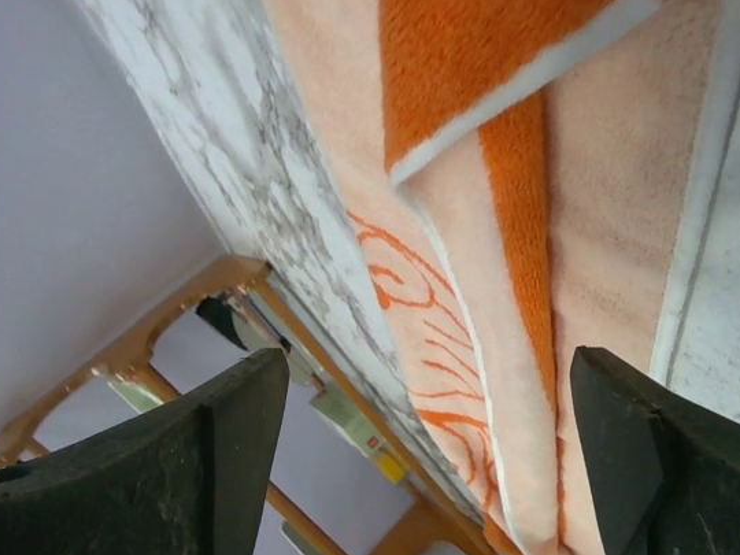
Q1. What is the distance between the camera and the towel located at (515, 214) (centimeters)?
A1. 18.4 centimeters.

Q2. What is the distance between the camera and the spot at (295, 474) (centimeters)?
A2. 81.0 centimeters.

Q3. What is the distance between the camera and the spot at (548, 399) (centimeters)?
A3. 27.7 centimeters.

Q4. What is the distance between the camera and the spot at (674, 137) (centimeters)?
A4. 13.5 centimeters.

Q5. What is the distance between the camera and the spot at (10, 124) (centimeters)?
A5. 50.9 centimeters.

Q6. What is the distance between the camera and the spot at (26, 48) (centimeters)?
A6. 48.6 centimeters.

